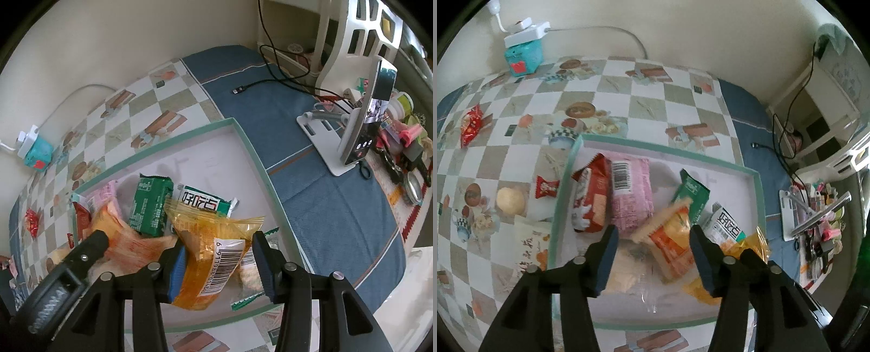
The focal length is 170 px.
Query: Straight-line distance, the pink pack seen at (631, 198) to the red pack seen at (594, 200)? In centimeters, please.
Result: 3.9 centimetres
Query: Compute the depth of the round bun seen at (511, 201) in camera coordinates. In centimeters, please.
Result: 14.5 centimetres
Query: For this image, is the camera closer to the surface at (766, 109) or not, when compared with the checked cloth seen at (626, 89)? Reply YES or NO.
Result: NO
